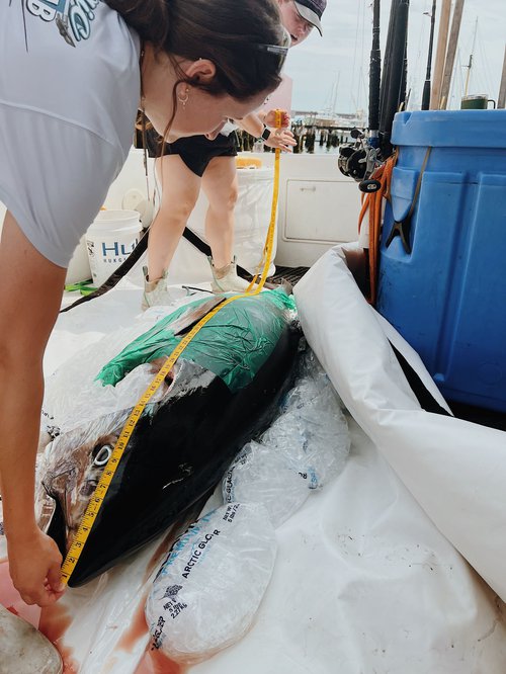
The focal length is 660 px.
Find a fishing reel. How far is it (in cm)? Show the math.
Pixel: (357, 157)
Edge pixels: (357, 181), (358, 130)
Apparent span = √((358 − 357)² + (181 − 130)²) = 51 px
Actual span ≈ 17.3 cm
Distance from the camera = focal length × actual span / apparent span = 660 × 17.3 / 51 = 223.9 cm
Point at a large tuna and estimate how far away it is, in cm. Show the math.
Pixel: (173, 425)
Edge pixels: (62, 551), (288, 296)
Apparent span = √((288 − 62)² + (551 − 296)²) = 341 px
Actual span ≈ 83.0 cm
Distance from the camera = focal length × actual span / apparent span = 660 × 83.0 / 341 = 160.6 cm
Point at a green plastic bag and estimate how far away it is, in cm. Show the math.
Pixel: (216, 339)
Edge pixels: (98, 373), (292, 319)
Apparent span = √((292 − 98)² + (373 − 319)²) = 201 px
Actual span ≈ 57.8 cm
Distance from the camera = focal length × actual span / apparent span = 660 × 57.8 / 201 = 189.8 cm
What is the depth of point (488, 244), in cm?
169.0
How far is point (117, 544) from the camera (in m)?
1.450
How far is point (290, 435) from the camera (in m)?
1.775
